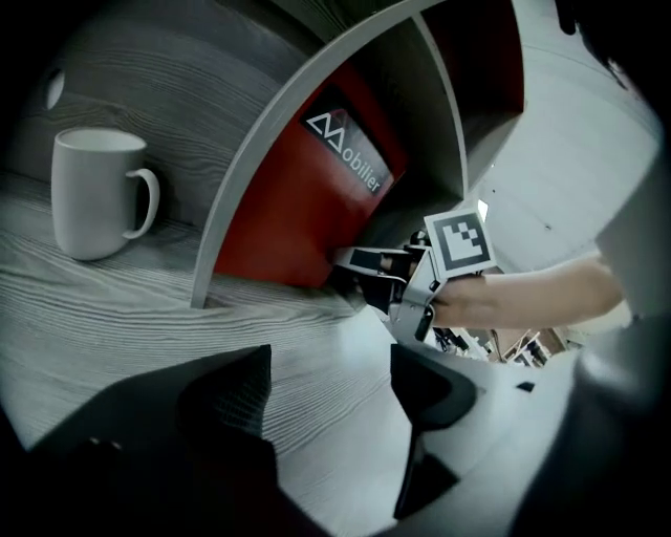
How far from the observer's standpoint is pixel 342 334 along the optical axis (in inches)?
8.59

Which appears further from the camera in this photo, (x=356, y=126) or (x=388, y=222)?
(x=388, y=222)

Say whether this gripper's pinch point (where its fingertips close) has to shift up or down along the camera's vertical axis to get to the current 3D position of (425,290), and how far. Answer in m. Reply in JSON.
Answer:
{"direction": "up", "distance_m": 0.034}

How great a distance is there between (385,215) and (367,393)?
285 millimetres

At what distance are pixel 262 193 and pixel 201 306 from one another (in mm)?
115

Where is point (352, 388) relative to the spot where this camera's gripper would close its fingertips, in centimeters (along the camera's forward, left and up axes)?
(4.2, -1.2, -7.9)

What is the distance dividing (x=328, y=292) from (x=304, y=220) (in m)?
0.15

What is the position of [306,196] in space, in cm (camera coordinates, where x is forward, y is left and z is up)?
(16.0, 3.0, 7.9)

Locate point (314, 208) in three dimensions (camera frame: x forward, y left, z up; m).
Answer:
(0.173, 0.024, 0.070)

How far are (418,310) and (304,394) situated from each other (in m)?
0.14

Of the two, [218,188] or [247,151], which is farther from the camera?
[218,188]

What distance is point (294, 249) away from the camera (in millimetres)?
191

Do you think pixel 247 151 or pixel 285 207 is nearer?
pixel 247 151

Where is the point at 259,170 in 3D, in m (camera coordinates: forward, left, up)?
(0.119, 0.066, 0.088)

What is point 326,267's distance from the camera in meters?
0.24

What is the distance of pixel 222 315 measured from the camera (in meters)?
0.12

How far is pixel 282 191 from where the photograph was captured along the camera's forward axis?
0.466 ft

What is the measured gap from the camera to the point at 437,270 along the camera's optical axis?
0.14m

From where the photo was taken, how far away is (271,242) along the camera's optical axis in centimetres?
16.8

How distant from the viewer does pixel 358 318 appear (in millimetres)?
283

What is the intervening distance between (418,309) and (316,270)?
5.83 inches

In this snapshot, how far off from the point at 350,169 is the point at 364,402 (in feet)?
0.88

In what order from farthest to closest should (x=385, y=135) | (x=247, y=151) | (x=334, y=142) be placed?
(x=385, y=135) > (x=334, y=142) > (x=247, y=151)

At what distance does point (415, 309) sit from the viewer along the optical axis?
0.534ft

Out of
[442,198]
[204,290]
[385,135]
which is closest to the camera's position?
[204,290]

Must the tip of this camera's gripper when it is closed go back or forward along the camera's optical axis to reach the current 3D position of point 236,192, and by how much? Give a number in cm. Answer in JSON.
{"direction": "back", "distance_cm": 3.5}

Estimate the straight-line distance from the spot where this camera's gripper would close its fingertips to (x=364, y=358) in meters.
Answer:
0.12
